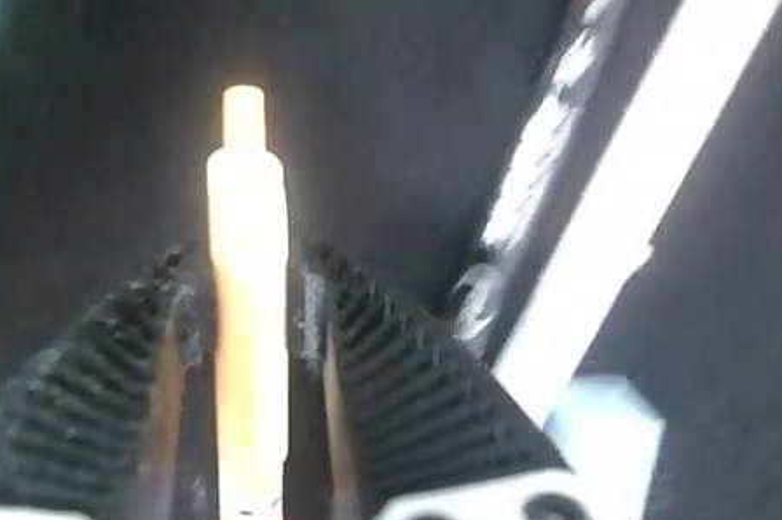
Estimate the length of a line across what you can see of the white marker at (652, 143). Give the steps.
Actual span: about 1.4 cm
Edge pixels: (618, 126), (690, 163)
Span in the image = sqrt((690 - 618)^2 + (163 - 126)^2) = 81 px
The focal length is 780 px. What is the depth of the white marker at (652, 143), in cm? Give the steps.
Distance = focal length * actual span / span in the image = 780 * 1.4 / 81 = 13.5 cm
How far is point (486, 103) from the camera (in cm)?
13.5
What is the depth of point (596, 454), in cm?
14.1
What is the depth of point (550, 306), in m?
0.14
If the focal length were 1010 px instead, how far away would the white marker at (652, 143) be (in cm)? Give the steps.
Distance = focal length * actual span / span in the image = 1010 * 1.4 / 81 = 17.5 cm
